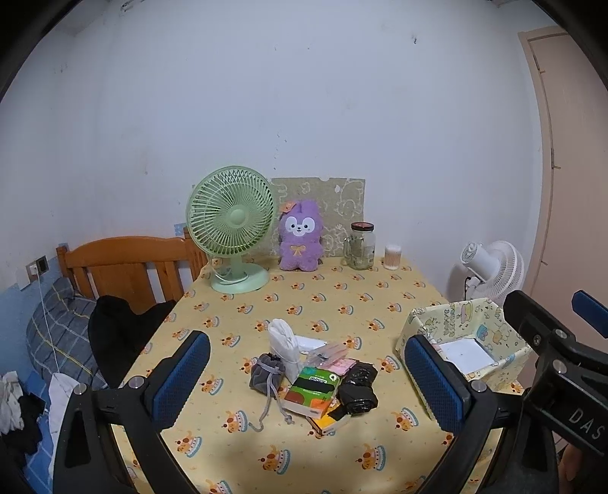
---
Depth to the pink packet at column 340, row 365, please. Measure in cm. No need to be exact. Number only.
32
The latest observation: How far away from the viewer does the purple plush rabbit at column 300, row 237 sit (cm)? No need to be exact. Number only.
71
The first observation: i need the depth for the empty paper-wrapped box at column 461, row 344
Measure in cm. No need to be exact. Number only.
37
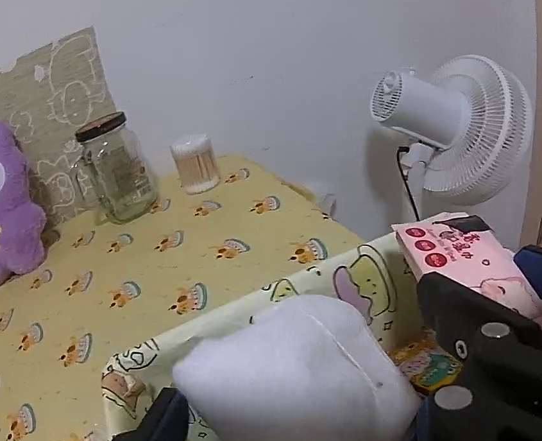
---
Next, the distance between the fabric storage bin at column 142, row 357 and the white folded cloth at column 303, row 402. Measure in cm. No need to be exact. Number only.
9
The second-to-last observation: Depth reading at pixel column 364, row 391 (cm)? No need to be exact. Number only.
26
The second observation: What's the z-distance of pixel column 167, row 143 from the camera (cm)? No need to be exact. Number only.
63
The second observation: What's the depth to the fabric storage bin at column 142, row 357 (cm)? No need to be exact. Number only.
16
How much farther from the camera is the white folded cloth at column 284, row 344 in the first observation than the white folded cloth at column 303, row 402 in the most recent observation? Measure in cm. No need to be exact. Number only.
21
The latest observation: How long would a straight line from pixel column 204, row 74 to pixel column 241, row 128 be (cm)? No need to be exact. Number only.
12
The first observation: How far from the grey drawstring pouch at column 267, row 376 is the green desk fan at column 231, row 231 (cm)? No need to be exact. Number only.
32
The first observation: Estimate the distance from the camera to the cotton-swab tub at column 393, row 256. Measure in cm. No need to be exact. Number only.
72
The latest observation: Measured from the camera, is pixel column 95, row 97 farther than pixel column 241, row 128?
no
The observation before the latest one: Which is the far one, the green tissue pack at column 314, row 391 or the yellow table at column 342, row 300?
yellow table
